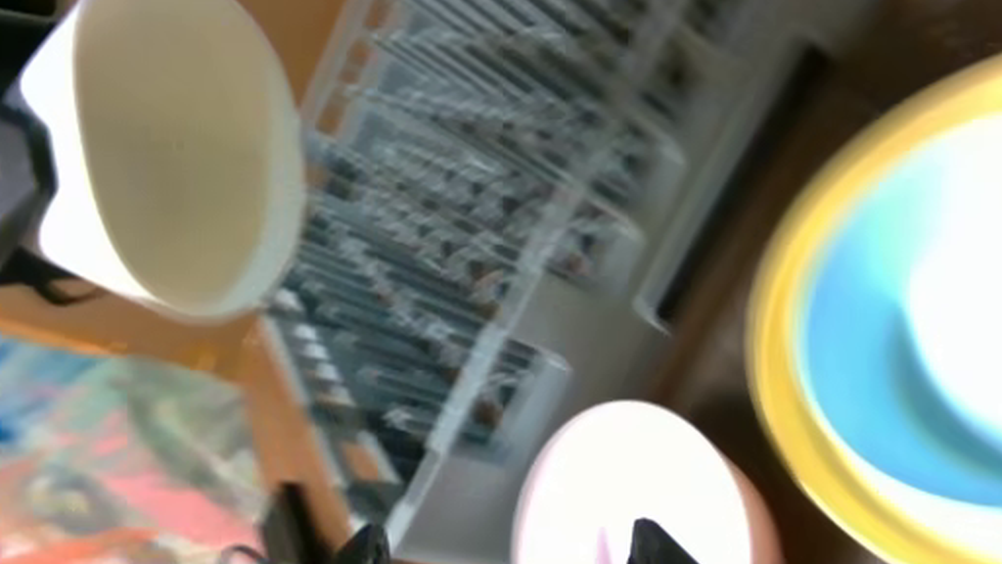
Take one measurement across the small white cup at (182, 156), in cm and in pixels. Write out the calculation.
Actual size ≈ 6.4 cm
Endpoints: (53, 156), (300, 156)
Size in the image = 300 − 53 = 247 px
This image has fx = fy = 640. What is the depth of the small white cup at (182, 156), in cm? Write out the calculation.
Depth = focal length × actual size ÷ size in the image = 640 × 6.4 ÷ 247 = 16.6 cm
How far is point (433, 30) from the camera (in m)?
0.595
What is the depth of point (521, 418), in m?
0.312
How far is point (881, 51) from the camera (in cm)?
28.0
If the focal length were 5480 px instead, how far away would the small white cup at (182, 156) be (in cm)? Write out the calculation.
Depth = focal length × actual size ÷ size in the image = 5480 × 6.4 ÷ 247 = 142.0 cm
